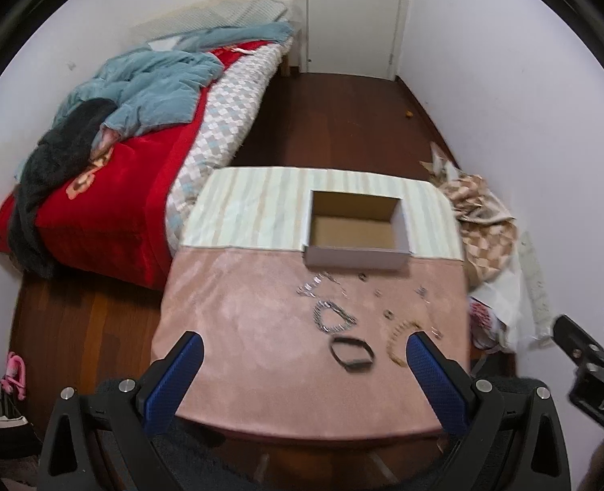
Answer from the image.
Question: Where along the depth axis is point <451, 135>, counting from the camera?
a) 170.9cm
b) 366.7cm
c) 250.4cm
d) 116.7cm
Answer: d

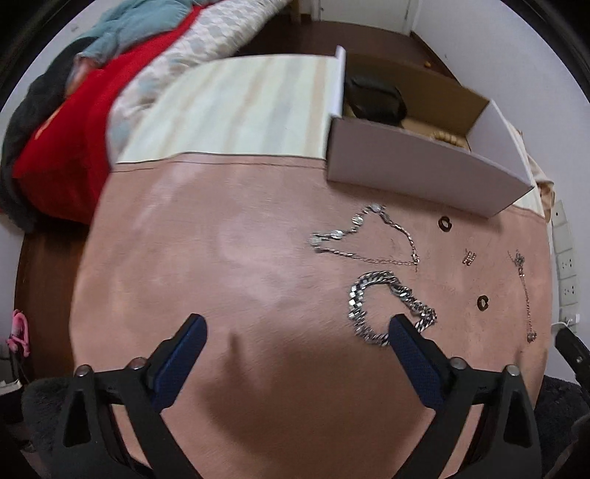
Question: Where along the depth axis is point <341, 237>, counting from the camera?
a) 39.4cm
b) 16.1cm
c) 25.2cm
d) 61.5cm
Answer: b

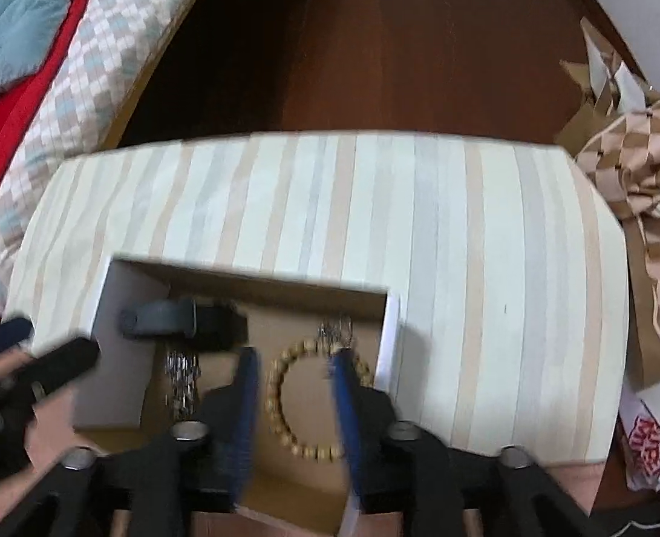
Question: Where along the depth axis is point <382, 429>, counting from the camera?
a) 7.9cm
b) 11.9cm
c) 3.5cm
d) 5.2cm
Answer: a

